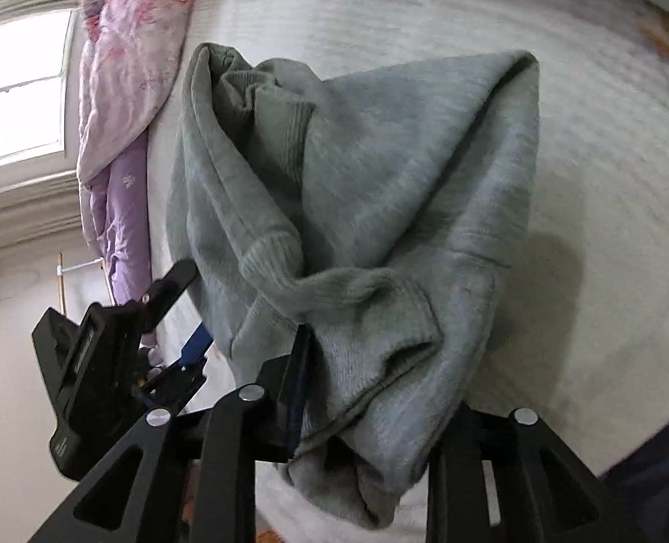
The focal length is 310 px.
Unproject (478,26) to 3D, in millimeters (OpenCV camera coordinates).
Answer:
(82, -138, 120)

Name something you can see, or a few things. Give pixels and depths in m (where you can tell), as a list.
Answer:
- sweatshirt (363, 193)
- pink quilt (132, 33): 0.339 m

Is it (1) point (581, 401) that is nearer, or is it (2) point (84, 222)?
(1) point (581, 401)

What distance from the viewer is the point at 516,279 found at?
154 millimetres

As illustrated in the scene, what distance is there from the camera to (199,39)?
35.6 centimetres

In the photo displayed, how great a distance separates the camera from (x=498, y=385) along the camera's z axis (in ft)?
0.577

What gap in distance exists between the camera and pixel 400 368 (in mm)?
81

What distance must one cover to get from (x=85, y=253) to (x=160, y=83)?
3229 millimetres

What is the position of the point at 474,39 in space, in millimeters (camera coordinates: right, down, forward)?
(79, -131, 125)

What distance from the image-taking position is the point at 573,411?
139 mm

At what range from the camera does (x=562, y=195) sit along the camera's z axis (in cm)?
12.3

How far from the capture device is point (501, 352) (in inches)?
6.71

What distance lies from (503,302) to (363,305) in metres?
0.115

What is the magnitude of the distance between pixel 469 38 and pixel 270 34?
21.4 centimetres

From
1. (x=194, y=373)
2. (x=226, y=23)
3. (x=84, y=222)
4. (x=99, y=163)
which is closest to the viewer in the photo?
(x=194, y=373)

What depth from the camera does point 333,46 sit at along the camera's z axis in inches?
7.65

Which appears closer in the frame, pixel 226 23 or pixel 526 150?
pixel 526 150

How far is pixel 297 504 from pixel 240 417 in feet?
2.174
